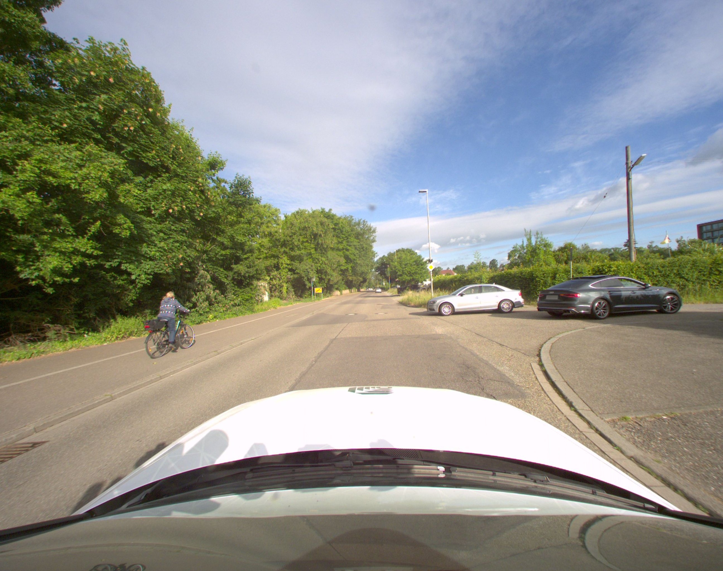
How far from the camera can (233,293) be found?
18.6m

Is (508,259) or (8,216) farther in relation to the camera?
(508,259)

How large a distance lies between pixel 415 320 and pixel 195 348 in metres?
7.67

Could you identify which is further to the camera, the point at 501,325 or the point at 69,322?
the point at 69,322

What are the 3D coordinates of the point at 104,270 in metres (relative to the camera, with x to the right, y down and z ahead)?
(-10.91, -0.57, 11.28)

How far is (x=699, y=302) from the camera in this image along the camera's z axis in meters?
12.2

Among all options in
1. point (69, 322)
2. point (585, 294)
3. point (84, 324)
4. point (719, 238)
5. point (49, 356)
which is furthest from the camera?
point (719, 238)

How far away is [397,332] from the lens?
27.4ft

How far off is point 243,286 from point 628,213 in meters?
23.6

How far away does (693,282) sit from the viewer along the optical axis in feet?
42.4

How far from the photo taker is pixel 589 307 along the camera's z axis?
8.47 m

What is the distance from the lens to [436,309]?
12744 millimetres

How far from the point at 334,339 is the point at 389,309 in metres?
11.2

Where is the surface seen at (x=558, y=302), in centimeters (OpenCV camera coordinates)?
(627, 59, 884)

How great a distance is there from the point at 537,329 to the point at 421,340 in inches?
134

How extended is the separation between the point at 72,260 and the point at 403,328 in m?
9.41

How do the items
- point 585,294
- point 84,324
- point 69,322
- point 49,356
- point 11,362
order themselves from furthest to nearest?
1. point 84,324
2. point 69,322
3. point 585,294
4. point 49,356
5. point 11,362

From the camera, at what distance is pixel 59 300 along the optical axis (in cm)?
934

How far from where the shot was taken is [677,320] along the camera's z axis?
24.2 ft

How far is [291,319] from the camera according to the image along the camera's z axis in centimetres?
1506

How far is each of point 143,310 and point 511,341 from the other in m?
14.9

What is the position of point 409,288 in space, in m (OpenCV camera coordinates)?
(6.32, 0.71, 40.22)
